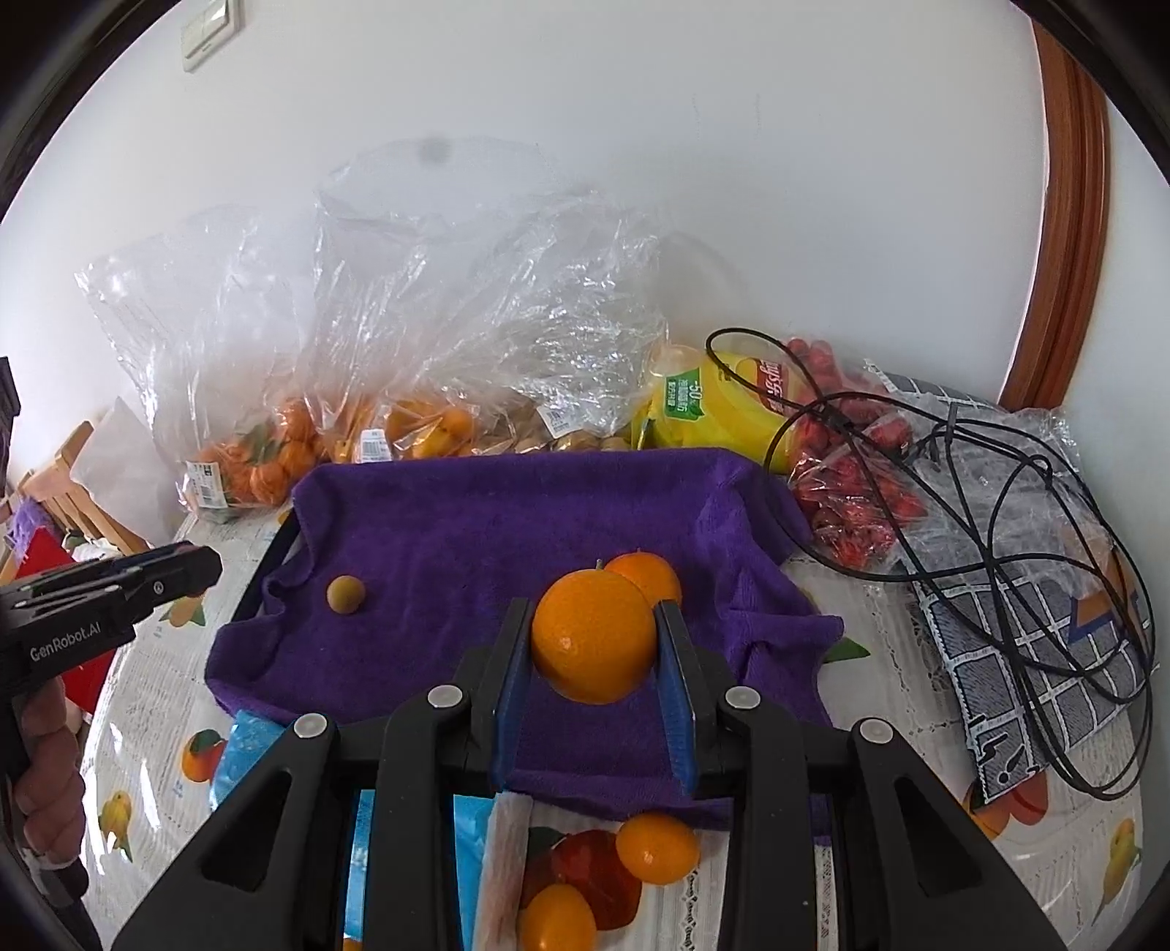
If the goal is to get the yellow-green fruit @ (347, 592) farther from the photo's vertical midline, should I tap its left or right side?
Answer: right
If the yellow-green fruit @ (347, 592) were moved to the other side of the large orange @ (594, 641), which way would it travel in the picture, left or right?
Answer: right
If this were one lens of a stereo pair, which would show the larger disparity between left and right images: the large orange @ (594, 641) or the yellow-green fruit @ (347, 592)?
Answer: the large orange
